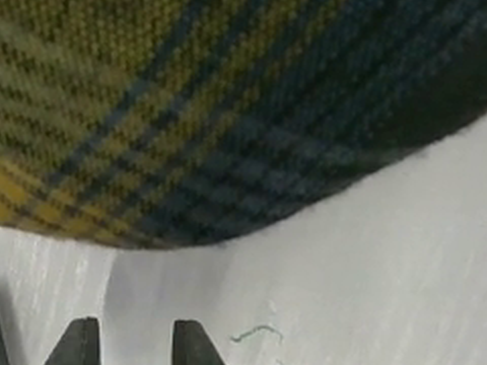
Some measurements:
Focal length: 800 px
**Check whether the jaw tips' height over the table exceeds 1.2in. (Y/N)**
N

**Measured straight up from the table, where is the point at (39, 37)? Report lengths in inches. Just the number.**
4.1

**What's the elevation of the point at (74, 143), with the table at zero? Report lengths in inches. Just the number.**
3.8

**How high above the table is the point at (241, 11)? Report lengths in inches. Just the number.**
4.3

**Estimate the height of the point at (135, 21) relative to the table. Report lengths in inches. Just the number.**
4.2

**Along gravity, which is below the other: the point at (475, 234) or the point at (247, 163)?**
point at (475, 234)

